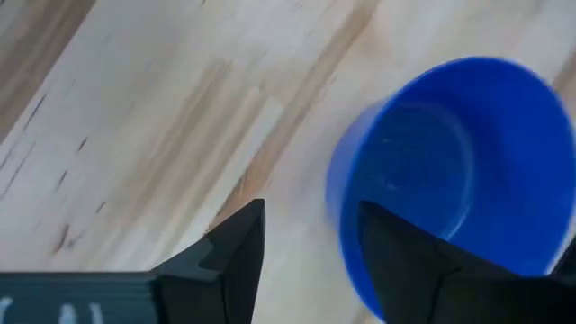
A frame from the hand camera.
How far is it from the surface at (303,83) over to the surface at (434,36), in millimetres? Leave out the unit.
72

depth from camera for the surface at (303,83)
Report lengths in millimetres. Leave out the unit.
133

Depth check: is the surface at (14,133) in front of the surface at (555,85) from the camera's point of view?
Yes.

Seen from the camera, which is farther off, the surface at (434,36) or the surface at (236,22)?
surface at (434,36)

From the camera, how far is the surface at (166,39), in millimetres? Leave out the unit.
116

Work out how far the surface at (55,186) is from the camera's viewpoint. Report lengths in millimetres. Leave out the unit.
116

